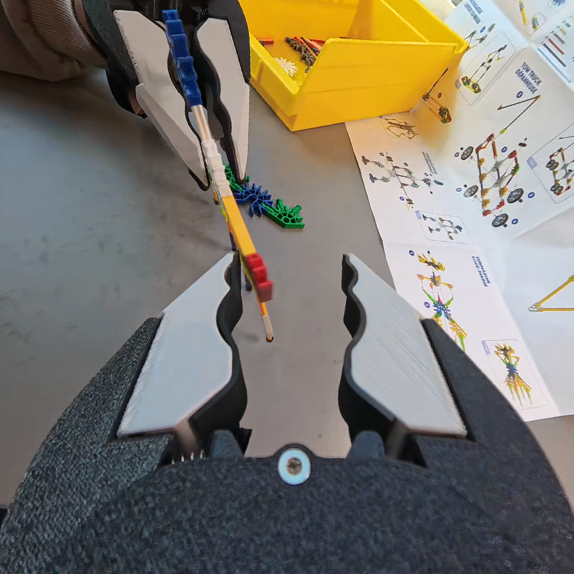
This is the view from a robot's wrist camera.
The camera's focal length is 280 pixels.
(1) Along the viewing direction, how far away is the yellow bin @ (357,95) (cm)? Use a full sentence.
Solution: From where the picture was taken, the yellow bin @ (357,95) is about 34.6 cm away.
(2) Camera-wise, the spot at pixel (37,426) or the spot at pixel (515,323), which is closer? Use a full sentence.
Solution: Weighing the spot at pixel (37,426) against the spot at pixel (515,323) for camera distance, the nearer is the spot at pixel (37,426).
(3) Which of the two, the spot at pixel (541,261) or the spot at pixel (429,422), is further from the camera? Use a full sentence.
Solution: As for the spot at pixel (541,261) and the spot at pixel (429,422), the farther away is the spot at pixel (541,261).
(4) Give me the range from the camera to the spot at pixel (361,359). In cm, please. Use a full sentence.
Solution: The scene depth at the spot at pixel (361,359) is 7.8 cm.
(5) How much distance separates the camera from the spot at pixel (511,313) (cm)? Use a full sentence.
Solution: The camera sees the spot at pixel (511,313) at a depth of 30.7 cm.
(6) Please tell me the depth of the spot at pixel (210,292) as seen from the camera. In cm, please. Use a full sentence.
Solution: Measured from the camera, the spot at pixel (210,292) is 10.6 cm away.
